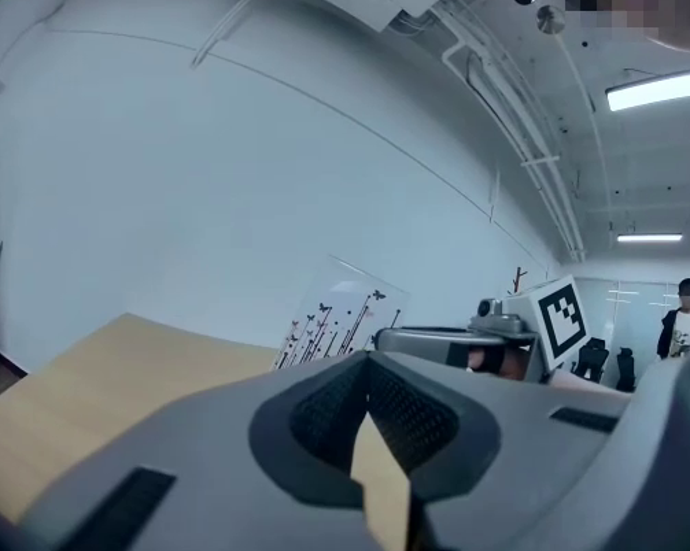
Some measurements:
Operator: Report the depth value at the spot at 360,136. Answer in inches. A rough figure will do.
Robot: Somewhere near 39 inches.
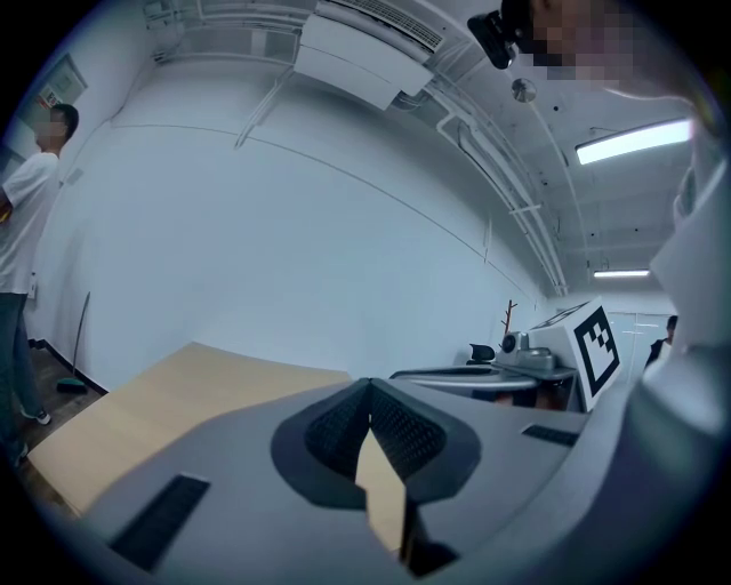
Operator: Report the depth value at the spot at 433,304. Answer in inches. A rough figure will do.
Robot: Somewhere near 52 inches.
